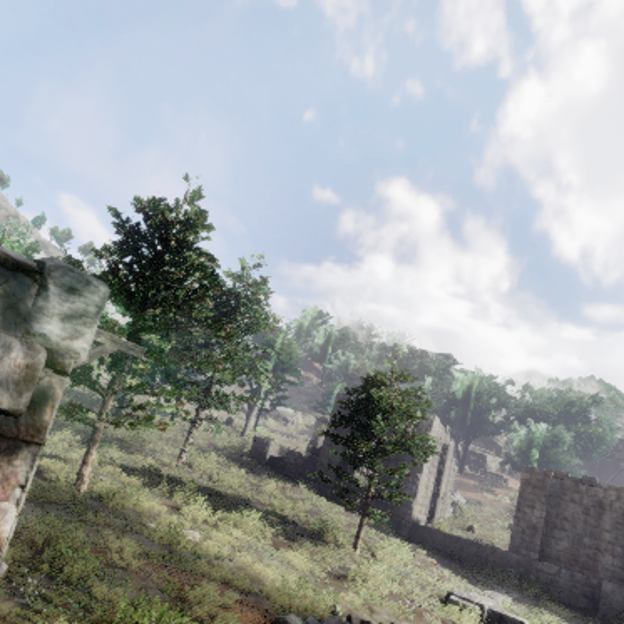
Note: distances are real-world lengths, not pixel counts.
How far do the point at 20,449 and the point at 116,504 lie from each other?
14350 mm

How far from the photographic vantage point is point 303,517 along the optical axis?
75.0 ft

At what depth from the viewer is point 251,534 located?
59.1 ft

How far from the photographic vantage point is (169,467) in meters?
24.8

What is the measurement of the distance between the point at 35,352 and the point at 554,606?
2685cm

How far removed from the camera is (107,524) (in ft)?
44.7

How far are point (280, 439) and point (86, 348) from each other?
2083 inches

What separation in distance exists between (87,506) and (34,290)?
47.2 feet

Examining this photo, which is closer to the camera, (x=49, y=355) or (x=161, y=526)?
(x=49, y=355)

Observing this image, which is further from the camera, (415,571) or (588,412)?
(588,412)

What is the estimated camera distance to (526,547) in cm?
2692

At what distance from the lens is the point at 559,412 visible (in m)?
67.8

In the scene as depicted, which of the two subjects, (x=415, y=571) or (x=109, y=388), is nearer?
(x=109, y=388)

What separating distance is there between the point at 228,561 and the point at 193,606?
179 inches

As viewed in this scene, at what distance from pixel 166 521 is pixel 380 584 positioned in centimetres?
696

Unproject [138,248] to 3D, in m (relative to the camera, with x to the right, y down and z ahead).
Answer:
(-6.03, -2.14, 17.92)

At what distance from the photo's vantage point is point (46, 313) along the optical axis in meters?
2.78

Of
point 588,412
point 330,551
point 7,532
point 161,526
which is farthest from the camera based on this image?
point 588,412

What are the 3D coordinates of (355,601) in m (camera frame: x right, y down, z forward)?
(1.17, 8.24, 15.02)

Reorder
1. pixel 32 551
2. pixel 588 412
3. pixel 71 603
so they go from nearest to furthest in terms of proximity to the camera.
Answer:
pixel 71 603 → pixel 32 551 → pixel 588 412

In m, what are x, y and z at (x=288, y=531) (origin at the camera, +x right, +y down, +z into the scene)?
(-0.98, 8.49, 20.25)

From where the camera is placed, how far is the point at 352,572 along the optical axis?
1750cm

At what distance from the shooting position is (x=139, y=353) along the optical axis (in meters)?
8.49
